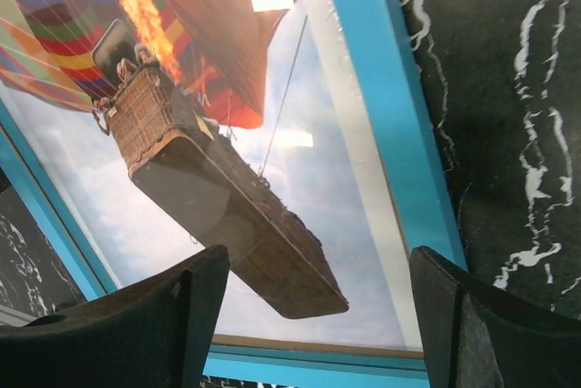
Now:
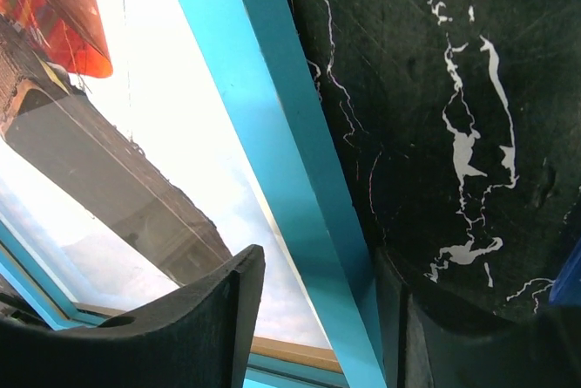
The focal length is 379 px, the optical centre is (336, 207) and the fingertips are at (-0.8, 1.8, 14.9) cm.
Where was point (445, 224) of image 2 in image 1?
[516, 235]
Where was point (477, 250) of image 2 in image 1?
[541, 254]
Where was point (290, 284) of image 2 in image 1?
[381, 291]
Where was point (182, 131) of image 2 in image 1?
[310, 168]
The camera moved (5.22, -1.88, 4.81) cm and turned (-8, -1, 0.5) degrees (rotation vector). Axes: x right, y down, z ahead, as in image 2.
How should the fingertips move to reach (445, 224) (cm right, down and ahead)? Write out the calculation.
Same point in image 1: (516, 235)
Lens distortion: small
Without the rotation = (516, 235) rotated by (8, 1, -0.5) degrees = (524, 180)
Shift in x = 524 - 445 = 79 px
Pixels from centre = 524 - 336 = 188 px
Depth = (focal length * move right - pixels from centre * move ahead) / shift = (379 * 5.22 - 188 * 4.81) / 79 = (1978.38 - 904.28) / 79 = 1074.1 / 79 = 13.6 cm
Right of the camera = (x - centre x) * depth / focal length = (445 - 336) * 13.6 / 379 = 3.9 cm
Down from the camera = (y - centre y) * depth / focal length = (224 - 207) * 13.6 / 379 = 0.6 cm
From the fingertips = (right, down, depth) - fingertips = (3.9, 0.6, 13.6) - (-0.8, 1.8, 14.9) = (4.7, -1.2, -1.3) cm
Between the fingers? maybe
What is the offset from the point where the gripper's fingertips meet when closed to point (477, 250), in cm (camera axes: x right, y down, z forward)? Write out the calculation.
Same point in image 1: (541, 254)
Lens distortion: small
Without the rotation = (541, 254) rotated by (8, 1, -0.5) degrees = (548, 199)
Shift in x = 548 - 477 = 71 px
Pixels from centre = 548 - 336 = 212 px
Depth = (focal length * move right - pixels from centre * move ahead) / shift = (379 * 5.22 - 212 * 4.81) / 71 = (1978.38 - 1019.72) / 71 = 958.66 / 71 = 13.5 cm
Right of the camera = (x - centre x) * depth / focal length = (477 - 336) * 13.5 / 379 = 5.0 cm
Down from the camera = (y - centre y) * depth / focal length = (250 - 207) * 13.5 / 379 = 1.5 cm
From the fingertips = (right, down, depth) - fingertips = (5.0, 1.5, 13.5) - (-0.8, 1.8, 14.9) = (5.8, -0.3, -1.4) cm
Between the fingers? no
